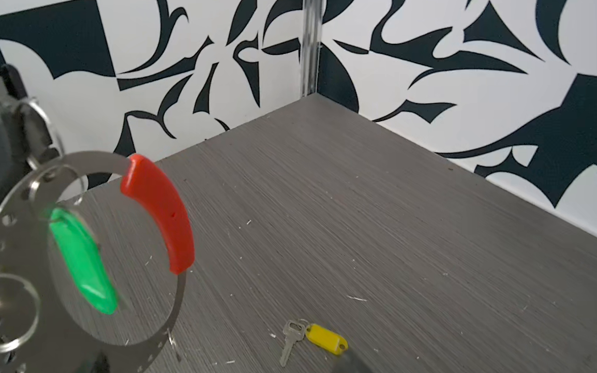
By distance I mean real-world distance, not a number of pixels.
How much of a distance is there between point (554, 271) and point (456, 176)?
0.622 ft

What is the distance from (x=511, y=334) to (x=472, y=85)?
375 mm

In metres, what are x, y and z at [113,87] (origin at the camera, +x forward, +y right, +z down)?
(0.600, -0.354, -0.177)

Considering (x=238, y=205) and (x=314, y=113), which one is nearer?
(x=238, y=205)

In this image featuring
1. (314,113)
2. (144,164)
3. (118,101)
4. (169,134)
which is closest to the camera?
(144,164)

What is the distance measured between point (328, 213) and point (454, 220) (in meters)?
0.183

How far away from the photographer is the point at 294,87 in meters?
0.919

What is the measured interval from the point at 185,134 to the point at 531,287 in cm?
63.7

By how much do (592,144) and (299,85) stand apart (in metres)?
0.562

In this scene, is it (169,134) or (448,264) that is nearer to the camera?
(448,264)

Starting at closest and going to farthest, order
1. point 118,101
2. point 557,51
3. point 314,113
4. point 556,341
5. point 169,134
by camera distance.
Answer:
point 556,341
point 557,51
point 118,101
point 169,134
point 314,113

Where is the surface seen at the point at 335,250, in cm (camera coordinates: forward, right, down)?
(52.6, 4.6, 8.4)

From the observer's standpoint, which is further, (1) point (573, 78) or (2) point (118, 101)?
(2) point (118, 101)

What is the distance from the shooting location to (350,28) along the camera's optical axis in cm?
78.5

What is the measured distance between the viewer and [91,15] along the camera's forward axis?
0.517m

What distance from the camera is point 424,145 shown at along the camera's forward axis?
0.767 metres

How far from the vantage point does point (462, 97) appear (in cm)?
67.6

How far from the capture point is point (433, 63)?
68.9 centimetres

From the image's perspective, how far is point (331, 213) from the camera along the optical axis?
1.903ft

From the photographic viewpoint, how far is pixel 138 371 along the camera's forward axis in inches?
5.43

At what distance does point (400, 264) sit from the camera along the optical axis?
1.704ft

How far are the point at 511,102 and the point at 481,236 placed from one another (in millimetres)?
212

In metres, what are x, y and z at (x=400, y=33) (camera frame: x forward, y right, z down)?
(0.709, 0.185, -0.275)
